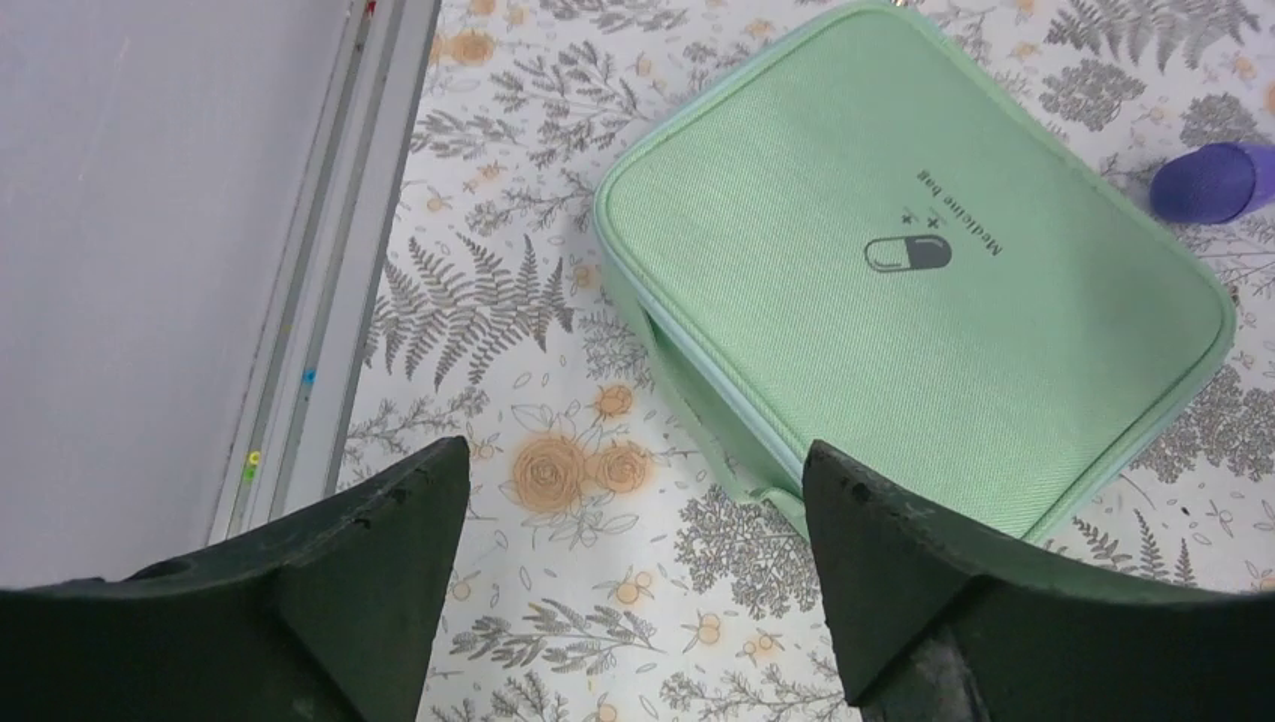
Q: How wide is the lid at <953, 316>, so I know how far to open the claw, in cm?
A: 25.3 cm.
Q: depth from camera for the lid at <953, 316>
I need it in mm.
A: 283 mm.
